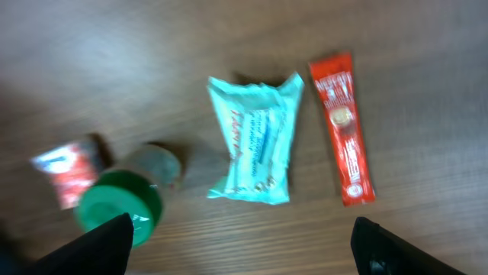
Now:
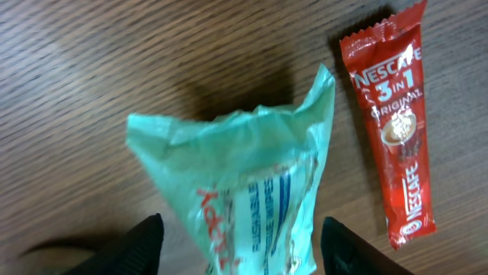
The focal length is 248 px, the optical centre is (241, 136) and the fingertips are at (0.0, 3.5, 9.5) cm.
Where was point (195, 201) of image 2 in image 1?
[229, 114]
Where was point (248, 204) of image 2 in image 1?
[250, 121]
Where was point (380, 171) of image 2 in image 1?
[332, 143]
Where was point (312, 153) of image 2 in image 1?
[282, 109]
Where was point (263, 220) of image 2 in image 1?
[255, 133]
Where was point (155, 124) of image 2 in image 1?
[219, 83]
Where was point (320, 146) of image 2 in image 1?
[289, 109]
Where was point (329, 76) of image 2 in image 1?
[299, 79]
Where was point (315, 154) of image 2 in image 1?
[284, 111]
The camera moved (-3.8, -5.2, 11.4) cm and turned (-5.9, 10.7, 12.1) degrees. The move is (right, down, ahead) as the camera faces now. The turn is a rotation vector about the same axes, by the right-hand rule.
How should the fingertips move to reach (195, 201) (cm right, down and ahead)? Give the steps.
In image 1: (229, 114)
Lens distortion: small
Without the rotation = (229, 114) rotated by (5.9, -10.7, -12.1) degrees = (174, 95)
Disparity in y = 95 - 201 = -106 px
Pixels from centre = 95 - 136 = -41 px
Depth = (focal length × move down - pixels from centre × move ahead) / disparity = (248 × (-5.2) - (-41) × 11.4) / (-106) = (-1289.6 - (-467.4)) / (-106) = -822.2 / (-106) = 7.8 cm
Right of the camera = (x - centre x) × depth / focal length = (195 - 241) × 7.8 / 248 = -1.4 cm
Down from the camera = (y - centre y) × depth / focal length = (201 - 136) × 7.8 / 248 = 2.0 cm
Offset = (right, down, depth) - fingertips = (-1.4, 2.0, 7.8) - (0.0, 3.5, 9.5) = (-1.4, -1.5, -1.7) cm
Is that point where the fingertips would close? no
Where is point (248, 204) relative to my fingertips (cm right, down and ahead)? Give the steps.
In image 1: (250, 121)
Lens distortion: small
Without the rotation = (250, 121) rotated by (5.9, -10.7, -12.1) degrees = (197, 98)
Disparity in y = 98 - 204 = -106 px
Pixels from centre = 98 - 136 = -38 px
Depth = (focal length × move down - pixels from centre × move ahead) / disparity = (248 × (-5.2) - (-38) × 11.4) / (-106) = (-1289.6 - (-433.2)) / (-106) = -856.4 / (-106) = 8.1 cm
Right of the camera = (x - centre x) × depth / focal length = (248 - 241) × 8.1 / 248 = 0.2 cm
Down from the camera = (y - centre y) × depth / focal length = (204 - 136) × 8.1 / 248 = 2.2 cm
Offset = (right, down, depth) - fingertips = (0.2, 2.2, 8.1) - (0.0, 3.5, 9.5) = (0.2, -1.3, -1.4) cm
Is that point where the fingertips would close? maybe
